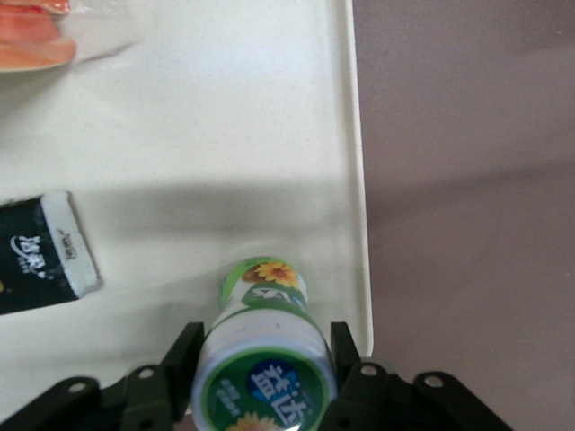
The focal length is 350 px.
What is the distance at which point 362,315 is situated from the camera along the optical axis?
0.687 feet

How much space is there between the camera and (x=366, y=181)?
7.58 inches

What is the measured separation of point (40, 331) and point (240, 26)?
204mm

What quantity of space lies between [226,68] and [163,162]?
0.058m

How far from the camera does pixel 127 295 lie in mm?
198

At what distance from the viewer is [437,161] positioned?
0.630 feet

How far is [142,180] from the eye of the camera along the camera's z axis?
182 millimetres

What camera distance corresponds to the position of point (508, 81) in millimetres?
184

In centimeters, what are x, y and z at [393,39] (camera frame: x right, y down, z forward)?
(5.2, -9.0, 17.5)

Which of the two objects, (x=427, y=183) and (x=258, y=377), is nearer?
(x=258, y=377)

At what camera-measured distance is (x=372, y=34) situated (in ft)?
0.570

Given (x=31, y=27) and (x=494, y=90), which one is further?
(x=494, y=90)

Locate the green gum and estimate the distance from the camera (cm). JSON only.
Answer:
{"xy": [264, 346], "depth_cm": 12.0}

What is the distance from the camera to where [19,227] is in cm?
15.6

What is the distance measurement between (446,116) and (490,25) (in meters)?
0.049

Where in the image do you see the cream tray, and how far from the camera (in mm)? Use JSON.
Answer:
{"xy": [225, 117], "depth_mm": 177}

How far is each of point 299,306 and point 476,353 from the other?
0.483 ft

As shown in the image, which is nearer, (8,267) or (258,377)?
(258,377)

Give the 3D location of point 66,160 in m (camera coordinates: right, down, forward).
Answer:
(-0.116, -0.029, 0.177)
